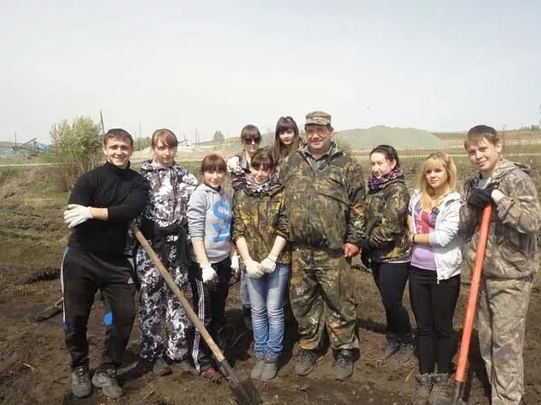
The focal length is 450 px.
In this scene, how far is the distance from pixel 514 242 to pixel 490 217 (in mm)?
234

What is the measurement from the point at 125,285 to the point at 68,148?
19.0 metres

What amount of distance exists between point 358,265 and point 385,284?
4073mm

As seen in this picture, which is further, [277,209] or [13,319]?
[13,319]

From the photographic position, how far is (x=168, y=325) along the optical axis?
413 cm

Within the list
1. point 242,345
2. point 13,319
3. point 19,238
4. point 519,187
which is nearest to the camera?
point 519,187

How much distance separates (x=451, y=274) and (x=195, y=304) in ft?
7.61

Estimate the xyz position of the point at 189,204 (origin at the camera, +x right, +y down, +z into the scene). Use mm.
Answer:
(-676, 19, 3879)

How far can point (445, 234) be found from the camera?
3329 mm

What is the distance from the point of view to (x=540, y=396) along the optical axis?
3.59 metres

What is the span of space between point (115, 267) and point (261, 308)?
126 cm

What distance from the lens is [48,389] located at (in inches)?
163

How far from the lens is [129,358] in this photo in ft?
15.3

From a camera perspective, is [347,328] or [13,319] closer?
[347,328]

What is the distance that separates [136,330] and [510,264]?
13.7 ft

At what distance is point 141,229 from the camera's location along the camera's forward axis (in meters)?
3.98

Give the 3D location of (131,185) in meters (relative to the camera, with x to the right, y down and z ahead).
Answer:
(-1.12, -0.13, 3.73)

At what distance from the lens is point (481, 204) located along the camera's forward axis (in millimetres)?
3061

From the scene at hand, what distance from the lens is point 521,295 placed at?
9.89 feet

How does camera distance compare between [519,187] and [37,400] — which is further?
[37,400]

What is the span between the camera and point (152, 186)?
395 cm

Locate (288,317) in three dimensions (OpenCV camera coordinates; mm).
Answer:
(219, 1338, 5260)

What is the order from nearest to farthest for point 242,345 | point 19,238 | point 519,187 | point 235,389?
point 519,187
point 235,389
point 242,345
point 19,238
